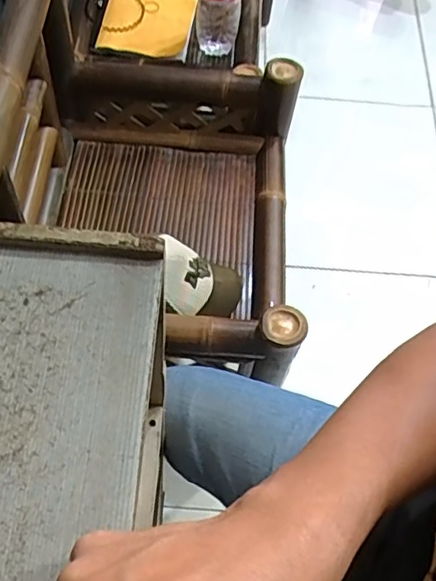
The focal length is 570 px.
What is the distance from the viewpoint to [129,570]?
0.697ft

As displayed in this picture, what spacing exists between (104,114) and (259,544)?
112.7cm

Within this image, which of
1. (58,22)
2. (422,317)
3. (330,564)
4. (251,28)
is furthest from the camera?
(422,317)

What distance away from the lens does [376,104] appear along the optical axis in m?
1.826

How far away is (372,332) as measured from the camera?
4.933 ft

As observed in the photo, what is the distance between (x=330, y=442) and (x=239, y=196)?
2.962 ft

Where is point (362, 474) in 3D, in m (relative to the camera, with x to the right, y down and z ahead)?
(0.070, 0.089, 0.274)

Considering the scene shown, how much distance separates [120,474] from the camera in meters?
0.286

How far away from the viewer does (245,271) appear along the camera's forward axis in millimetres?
1051

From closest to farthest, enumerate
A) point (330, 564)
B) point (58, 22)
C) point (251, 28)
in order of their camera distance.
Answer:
point (330, 564) < point (58, 22) < point (251, 28)

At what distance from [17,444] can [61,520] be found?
0.152ft

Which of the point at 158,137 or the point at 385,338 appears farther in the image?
the point at 385,338

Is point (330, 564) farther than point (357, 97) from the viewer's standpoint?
No

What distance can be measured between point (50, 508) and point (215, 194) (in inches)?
36.59

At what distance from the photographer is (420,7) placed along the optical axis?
6.898 feet

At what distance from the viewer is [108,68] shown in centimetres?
113.2

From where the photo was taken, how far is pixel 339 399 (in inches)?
62.10

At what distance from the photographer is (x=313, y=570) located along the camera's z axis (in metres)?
0.225

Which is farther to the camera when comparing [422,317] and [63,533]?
[422,317]

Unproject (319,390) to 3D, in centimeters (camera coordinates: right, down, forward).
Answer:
(28.1, 28.0, 158.5)

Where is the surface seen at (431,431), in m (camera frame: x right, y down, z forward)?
(0.120, 0.080, 0.325)

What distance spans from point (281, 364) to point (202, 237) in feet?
1.079

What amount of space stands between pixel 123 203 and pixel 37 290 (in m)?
0.804
